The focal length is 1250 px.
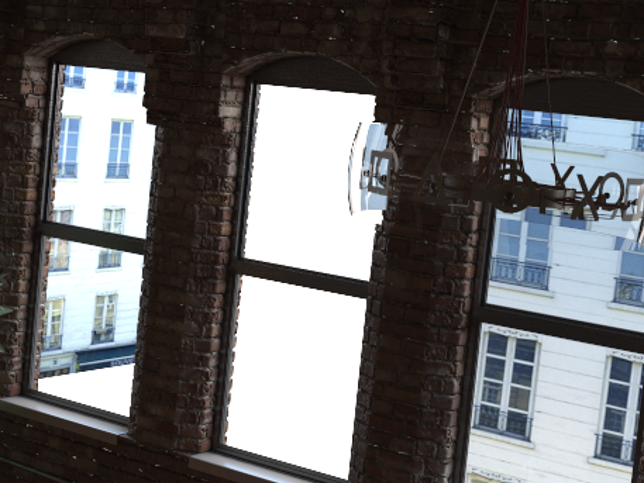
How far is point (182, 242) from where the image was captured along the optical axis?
665 cm

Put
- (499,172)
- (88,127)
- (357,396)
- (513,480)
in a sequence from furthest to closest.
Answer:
(88,127) → (357,396) → (513,480) → (499,172)

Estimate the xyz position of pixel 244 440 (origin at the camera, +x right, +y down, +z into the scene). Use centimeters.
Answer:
(-40, 105, 667)

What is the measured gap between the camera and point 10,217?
7446 mm

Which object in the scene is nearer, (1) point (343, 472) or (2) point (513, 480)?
(2) point (513, 480)

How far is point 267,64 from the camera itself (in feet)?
21.3

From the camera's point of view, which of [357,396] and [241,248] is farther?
[241,248]

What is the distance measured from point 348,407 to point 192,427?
36.9 inches

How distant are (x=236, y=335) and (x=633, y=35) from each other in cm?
271

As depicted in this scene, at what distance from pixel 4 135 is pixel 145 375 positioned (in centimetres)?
171

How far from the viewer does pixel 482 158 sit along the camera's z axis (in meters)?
2.83

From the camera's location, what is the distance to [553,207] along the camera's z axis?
2.82m

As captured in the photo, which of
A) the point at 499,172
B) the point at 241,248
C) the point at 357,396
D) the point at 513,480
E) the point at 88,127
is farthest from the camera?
the point at 88,127

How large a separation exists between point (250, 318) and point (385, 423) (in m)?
1.06

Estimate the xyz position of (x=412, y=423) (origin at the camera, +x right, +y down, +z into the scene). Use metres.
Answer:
(0.43, 0.85, 5.88)

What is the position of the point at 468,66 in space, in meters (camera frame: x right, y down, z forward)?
(0.66, -0.79, 5.59)

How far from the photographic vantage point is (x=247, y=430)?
262 inches

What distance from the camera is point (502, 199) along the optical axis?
2.82m

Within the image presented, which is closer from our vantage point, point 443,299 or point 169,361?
point 443,299

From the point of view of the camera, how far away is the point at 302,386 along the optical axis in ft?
21.1

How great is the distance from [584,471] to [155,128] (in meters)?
2.93

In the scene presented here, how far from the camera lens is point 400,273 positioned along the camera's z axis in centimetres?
588

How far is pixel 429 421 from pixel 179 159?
195cm
